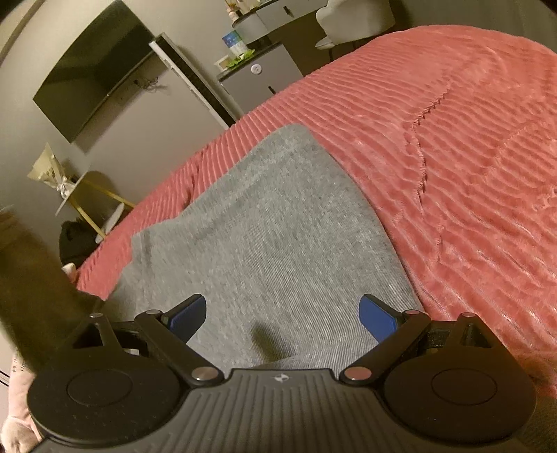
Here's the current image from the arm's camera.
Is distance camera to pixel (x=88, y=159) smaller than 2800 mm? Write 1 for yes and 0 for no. 1
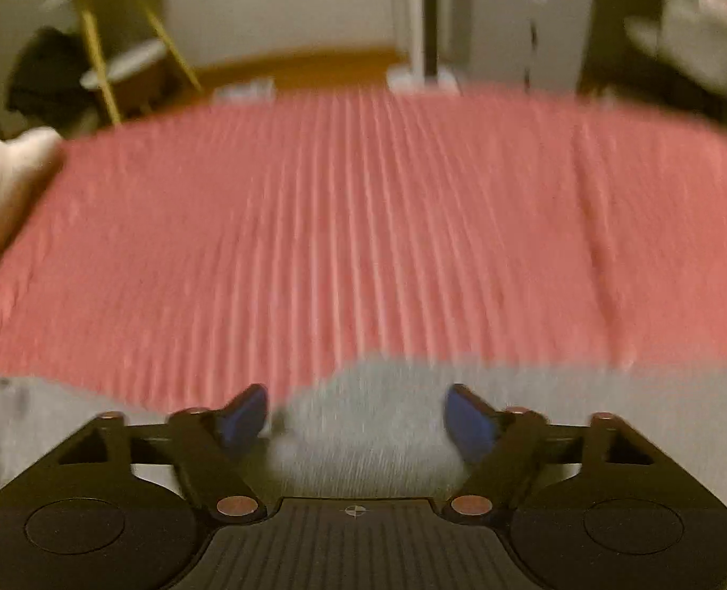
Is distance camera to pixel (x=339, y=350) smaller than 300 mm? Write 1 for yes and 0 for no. 1
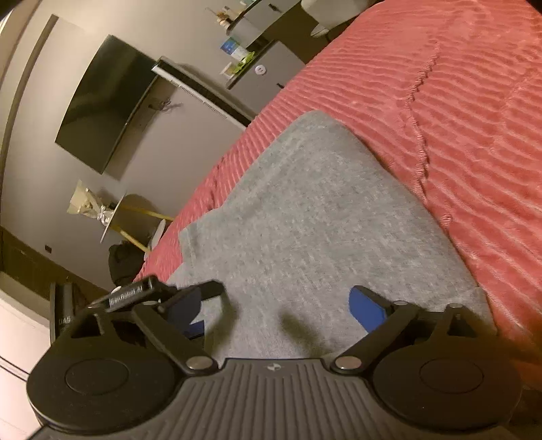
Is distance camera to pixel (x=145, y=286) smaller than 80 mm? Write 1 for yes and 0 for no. 0
